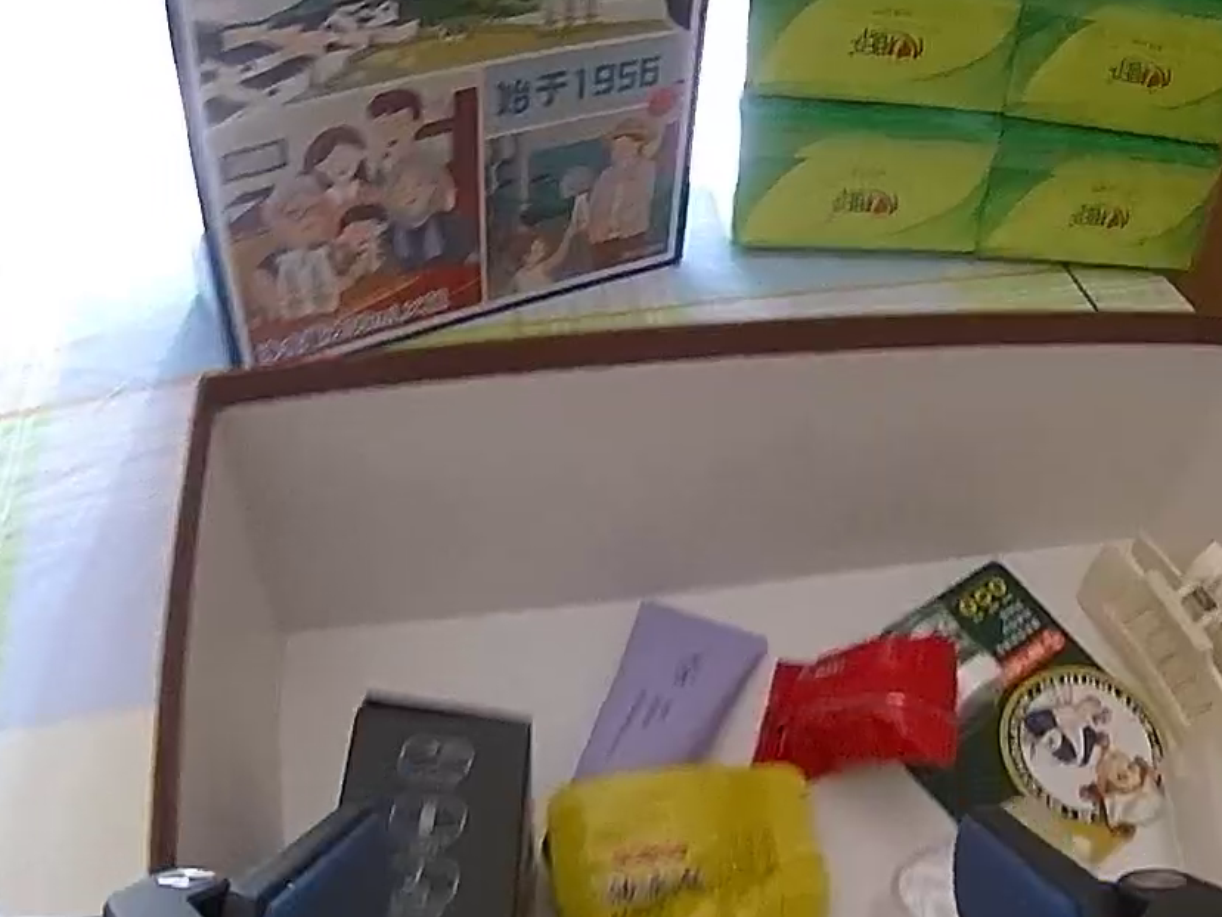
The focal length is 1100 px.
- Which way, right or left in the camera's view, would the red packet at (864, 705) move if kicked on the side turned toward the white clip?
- Left.
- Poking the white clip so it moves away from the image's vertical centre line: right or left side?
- Left.
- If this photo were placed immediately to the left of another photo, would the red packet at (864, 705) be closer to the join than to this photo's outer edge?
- Yes.
